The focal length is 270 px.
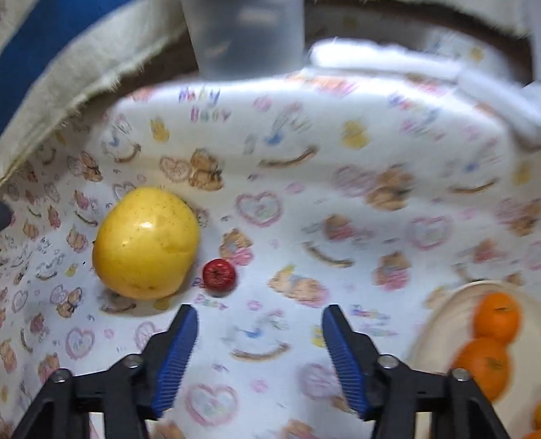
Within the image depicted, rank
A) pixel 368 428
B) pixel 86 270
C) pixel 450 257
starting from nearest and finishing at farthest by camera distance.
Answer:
pixel 368 428 < pixel 450 257 < pixel 86 270

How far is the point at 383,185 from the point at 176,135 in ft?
0.48

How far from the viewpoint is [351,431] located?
0.12 m

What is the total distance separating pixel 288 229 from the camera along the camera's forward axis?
0.677 ft

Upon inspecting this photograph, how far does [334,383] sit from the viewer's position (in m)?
0.15

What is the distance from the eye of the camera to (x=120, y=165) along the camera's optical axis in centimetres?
20.4

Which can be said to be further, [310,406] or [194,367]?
[194,367]

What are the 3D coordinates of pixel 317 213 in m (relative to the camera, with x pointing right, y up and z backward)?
(0.034, 0.004, -0.192)

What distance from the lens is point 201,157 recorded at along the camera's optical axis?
0.18 meters

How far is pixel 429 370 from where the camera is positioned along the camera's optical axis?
0.446ft

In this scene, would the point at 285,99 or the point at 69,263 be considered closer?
the point at 285,99

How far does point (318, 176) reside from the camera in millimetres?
173

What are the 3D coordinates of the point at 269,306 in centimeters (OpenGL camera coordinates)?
(0.0, -6.6, -19.5)

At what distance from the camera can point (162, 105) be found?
6.30 inches

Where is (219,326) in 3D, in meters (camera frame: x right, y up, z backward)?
(-0.038, -0.080, -0.183)

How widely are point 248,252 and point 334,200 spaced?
85 mm

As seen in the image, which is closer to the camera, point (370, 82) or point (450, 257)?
point (370, 82)

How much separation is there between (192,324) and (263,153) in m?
0.11

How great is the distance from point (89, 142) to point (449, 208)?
302 mm

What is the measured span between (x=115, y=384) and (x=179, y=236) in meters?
0.12

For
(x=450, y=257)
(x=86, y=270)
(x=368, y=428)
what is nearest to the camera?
(x=368, y=428)

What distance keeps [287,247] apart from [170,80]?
0.546ft

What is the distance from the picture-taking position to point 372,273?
199 millimetres
